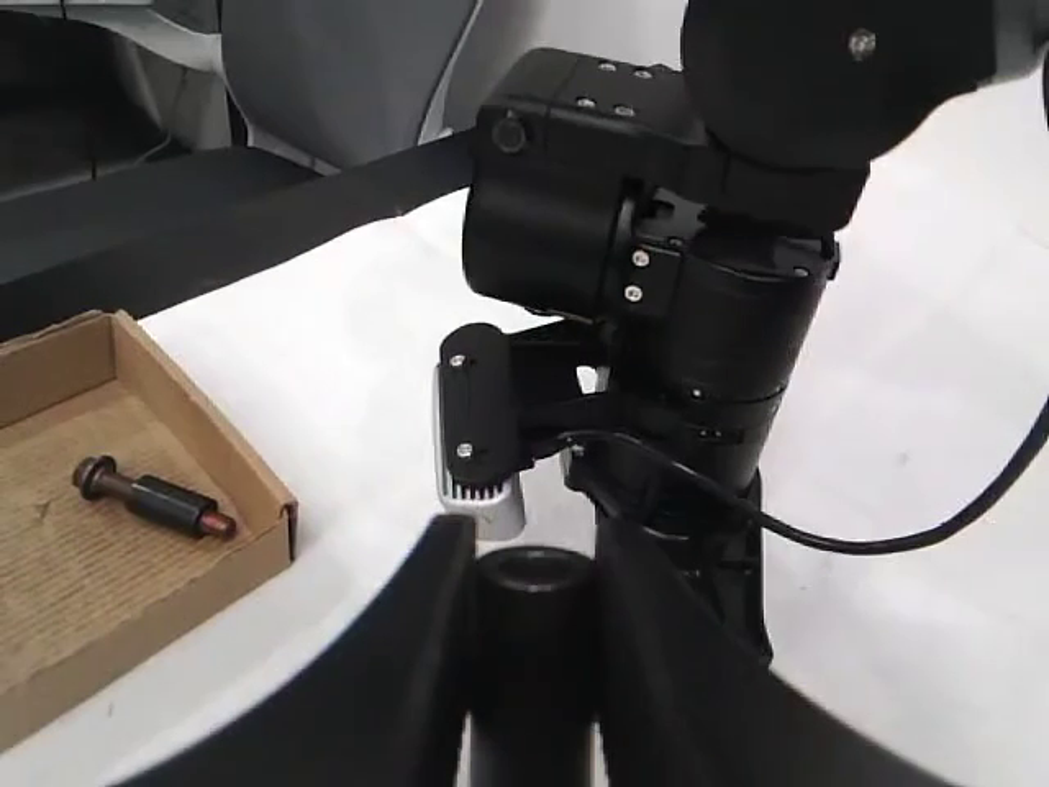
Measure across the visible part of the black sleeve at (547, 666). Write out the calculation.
Actual size: about 1.6 cm
Edges: (474, 666), (599, 666)
Size in the image = 599 - 474 = 125 px
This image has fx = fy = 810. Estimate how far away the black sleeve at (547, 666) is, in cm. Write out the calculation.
Depth = focal length * actual size / size in the image = 810 * 1.6 / 125 = 10.4 cm
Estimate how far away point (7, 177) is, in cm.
159.7
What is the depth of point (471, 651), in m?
0.107
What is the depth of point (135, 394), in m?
0.399
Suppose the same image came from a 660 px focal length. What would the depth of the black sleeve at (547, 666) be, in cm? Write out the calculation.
Depth = focal length * actual size / size in the image = 660 * 1.6 / 125 = 8.4 cm
